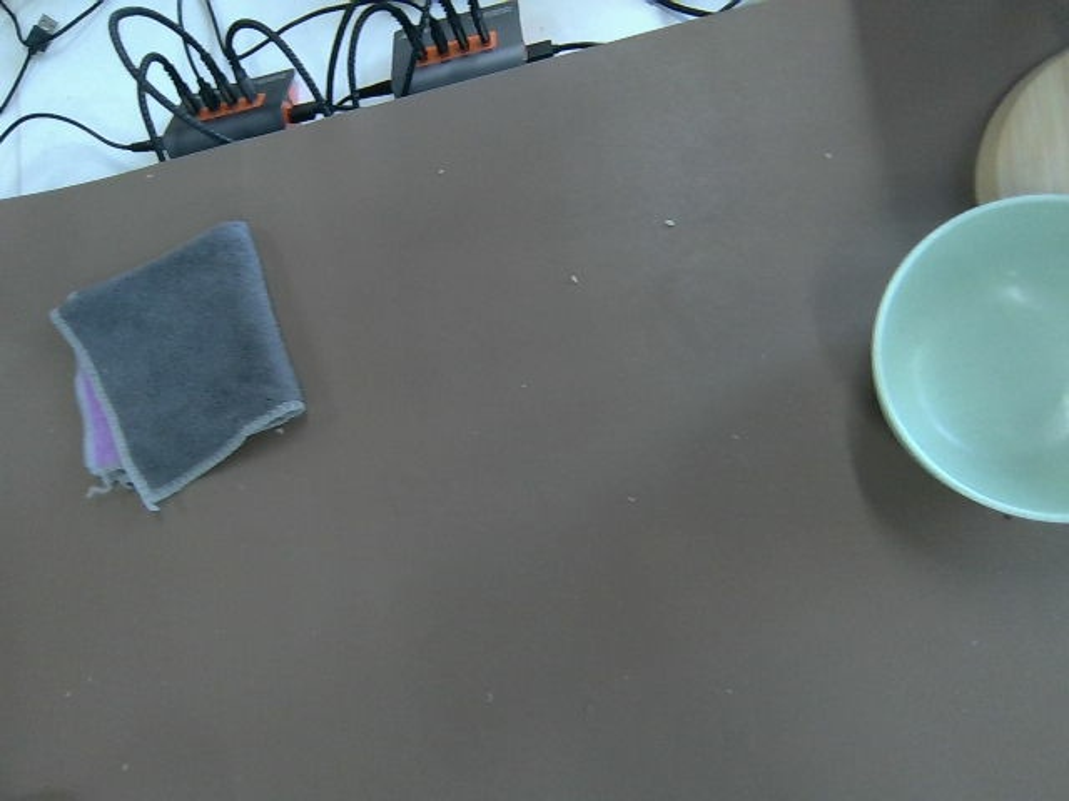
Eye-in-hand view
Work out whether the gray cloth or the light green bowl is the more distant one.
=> gray cloth
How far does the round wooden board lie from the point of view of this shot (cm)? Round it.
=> 36
